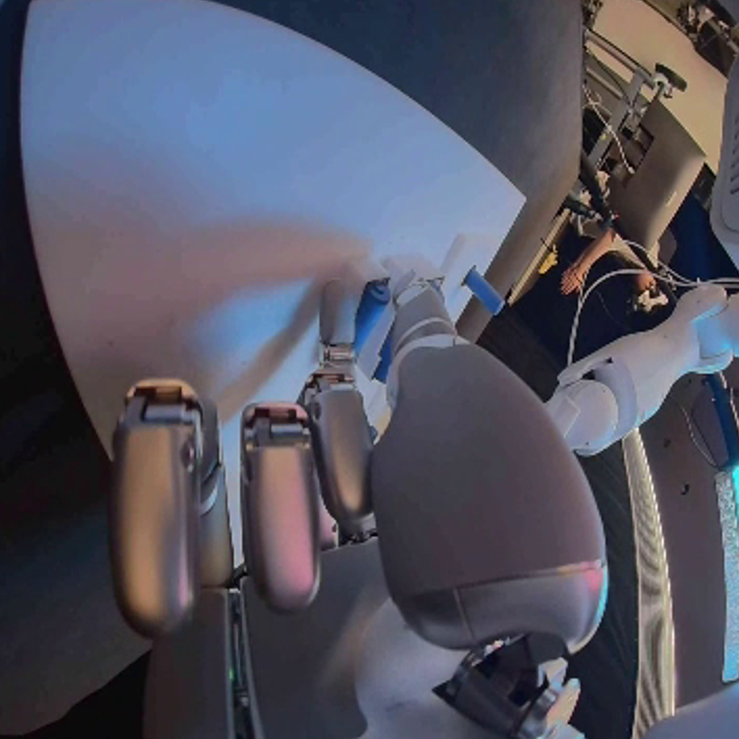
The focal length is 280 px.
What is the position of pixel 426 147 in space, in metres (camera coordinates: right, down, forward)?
(0.026, -0.083, 0.113)

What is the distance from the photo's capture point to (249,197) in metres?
0.07

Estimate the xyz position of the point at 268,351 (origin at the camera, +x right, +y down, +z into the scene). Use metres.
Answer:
(-0.046, -0.007, 0.123)

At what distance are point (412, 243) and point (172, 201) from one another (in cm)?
12.9

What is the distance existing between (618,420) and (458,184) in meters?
0.35

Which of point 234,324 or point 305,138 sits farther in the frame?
point 234,324

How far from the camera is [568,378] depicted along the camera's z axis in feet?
1.12

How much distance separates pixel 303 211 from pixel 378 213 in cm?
4.2

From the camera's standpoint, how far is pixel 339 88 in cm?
6.9

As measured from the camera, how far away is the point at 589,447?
29.2 cm

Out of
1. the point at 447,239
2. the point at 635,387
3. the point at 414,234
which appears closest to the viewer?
the point at 414,234

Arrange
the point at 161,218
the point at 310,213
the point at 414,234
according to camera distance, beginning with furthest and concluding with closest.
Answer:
the point at 414,234
the point at 310,213
the point at 161,218

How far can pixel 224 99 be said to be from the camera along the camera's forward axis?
0.164 ft

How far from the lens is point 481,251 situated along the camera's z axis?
0.867 feet

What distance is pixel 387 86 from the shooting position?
0.08m

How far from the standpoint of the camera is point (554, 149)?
0.26 m

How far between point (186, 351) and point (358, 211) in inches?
3.11

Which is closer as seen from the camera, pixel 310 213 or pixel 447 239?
pixel 310 213

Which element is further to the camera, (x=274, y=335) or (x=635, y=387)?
(x=635, y=387)

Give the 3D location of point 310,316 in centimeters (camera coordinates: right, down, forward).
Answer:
(-2.8, -2.0, 13.1)

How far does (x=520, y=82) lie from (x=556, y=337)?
2702 mm

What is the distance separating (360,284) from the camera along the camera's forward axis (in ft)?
0.41

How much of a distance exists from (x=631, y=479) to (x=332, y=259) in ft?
11.50
